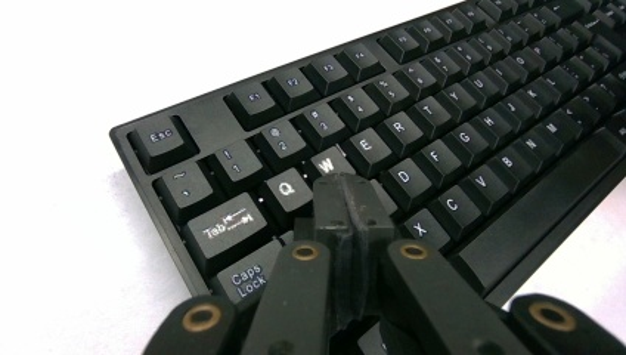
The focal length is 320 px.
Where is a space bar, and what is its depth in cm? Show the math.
Location: (502, 243)
Endpoints: (527, 194), (555, 222)
Size in pixels = √((555 - 527)² + (222 - 194)²) = 40 px
Actual size ≈ 1.5 cm
Depth = focal length × actual size / size in pixels = 320 × 1.5 / 40 = 12.0 cm
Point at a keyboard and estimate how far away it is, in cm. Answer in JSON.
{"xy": [461, 107], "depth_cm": 14.6}
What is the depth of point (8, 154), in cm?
12.2
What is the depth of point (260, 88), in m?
0.130
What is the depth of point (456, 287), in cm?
5.7
